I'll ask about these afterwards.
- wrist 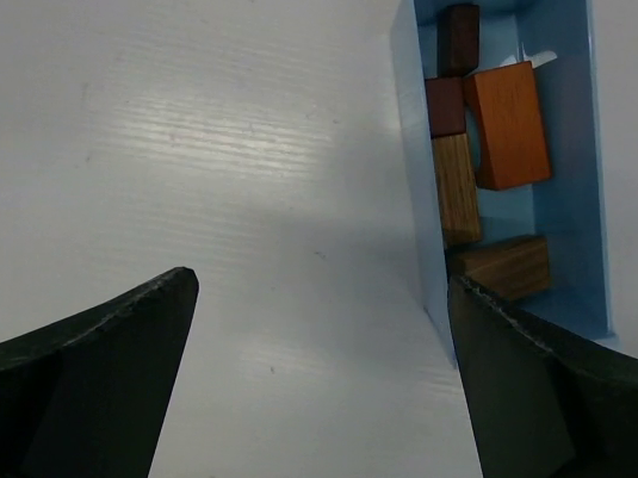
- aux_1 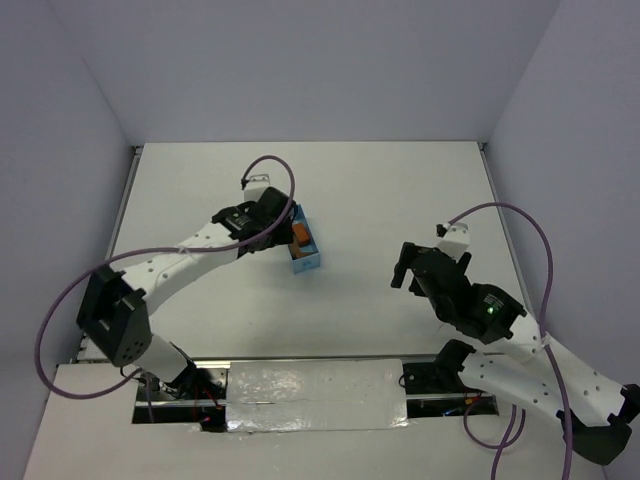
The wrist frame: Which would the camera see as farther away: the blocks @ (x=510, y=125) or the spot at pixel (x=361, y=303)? The spot at pixel (x=361, y=303) sits farther back.
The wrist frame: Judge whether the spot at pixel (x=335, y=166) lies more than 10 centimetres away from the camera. Yes.
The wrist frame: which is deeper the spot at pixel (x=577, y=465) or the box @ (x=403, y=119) The more distant is the box @ (x=403, y=119).
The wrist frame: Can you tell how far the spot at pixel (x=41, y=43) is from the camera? It's roughly 26.4 centimetres from the lens.
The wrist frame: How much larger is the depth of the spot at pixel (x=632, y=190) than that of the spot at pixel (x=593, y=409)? 19.9 centimetres farther.
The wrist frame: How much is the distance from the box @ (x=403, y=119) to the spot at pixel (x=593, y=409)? Approximately 21.7 centimetres.
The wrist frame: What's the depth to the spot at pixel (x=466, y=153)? The camera is 24.7 centimetres from the spot at pixel (x=466, y=153).
